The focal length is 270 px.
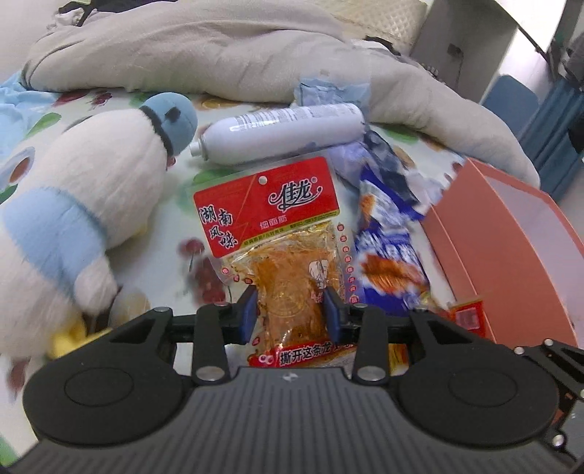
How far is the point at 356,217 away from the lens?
0.321 m

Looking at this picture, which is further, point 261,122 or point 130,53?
point 130,53

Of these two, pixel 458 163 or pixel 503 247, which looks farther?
pixel 458 163

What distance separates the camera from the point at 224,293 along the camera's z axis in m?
0.217

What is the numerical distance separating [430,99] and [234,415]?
2.225ft

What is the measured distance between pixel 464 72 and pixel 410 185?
1867 mm

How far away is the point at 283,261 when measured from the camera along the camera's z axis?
0.161m

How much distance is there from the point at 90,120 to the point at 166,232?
0.127 m

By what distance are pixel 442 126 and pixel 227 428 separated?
2.254 ft

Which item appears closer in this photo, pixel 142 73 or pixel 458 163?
pixel 142 73

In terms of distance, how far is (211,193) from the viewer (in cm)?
16.9

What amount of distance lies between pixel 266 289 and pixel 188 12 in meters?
0.513

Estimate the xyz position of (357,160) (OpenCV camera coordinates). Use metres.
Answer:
(0.081, -0.085, 0.333)

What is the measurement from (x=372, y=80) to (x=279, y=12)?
26.6 centimetres

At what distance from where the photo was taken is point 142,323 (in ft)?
0.264

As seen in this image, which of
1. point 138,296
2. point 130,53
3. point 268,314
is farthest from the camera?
point 130,53

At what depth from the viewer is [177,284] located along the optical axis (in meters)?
0.211

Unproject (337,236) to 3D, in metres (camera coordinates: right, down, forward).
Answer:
(0.031, 0.005, 0.188)

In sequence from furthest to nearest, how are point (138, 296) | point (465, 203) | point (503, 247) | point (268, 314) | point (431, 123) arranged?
point (431, 123)
point (465, 203)
point (503, 247)
point (138, 296)
point (268, 314)

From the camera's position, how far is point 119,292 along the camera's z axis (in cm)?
18.8

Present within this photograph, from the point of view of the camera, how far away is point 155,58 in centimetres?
34.4

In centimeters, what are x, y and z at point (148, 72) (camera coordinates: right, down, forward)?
(-24.2, -26.2, 35.9)

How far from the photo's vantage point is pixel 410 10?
4.080 ft
